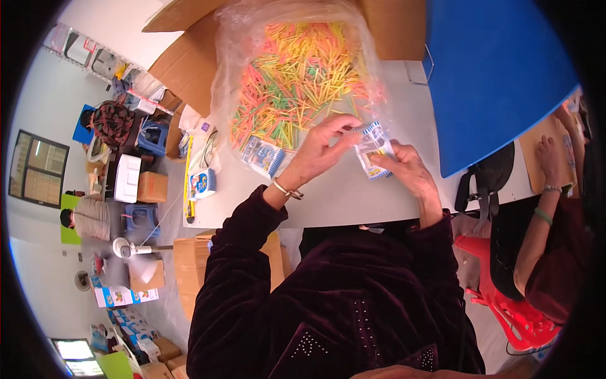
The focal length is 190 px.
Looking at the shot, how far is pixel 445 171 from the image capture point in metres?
0.306

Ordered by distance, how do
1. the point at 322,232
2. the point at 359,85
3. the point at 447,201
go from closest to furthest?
the point at 447,201 → the point at 359,85 → the point at 322,232

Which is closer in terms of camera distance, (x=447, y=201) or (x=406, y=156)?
(x=406, y=156)

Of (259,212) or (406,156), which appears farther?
(259,212)

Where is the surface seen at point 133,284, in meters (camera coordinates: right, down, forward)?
(-1.679, 0.949, 1.181)

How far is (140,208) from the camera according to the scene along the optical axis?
57.95 inches

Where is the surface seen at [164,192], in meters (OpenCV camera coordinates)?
(-1.402, 0.043, 1.605)

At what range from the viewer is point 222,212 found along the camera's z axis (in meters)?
0.495

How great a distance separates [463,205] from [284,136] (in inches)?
16.64

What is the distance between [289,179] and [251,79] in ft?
1.171

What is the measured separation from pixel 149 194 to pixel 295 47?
1.803m

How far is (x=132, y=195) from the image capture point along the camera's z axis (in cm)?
129.2

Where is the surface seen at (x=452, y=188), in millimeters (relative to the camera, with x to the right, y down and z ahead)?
(306, 1, 310)

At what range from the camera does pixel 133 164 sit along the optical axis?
1301mm

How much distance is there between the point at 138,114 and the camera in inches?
53.27

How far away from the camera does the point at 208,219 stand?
510 millimetres

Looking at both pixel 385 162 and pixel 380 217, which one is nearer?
pixel 385 162

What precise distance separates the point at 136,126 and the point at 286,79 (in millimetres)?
1922

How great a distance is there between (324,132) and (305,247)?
389 millimetres

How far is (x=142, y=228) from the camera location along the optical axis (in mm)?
1375

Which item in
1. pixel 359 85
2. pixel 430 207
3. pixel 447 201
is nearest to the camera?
pixel 430 207

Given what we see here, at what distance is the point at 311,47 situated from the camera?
1.379 feet

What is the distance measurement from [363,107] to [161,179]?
193.7 cm
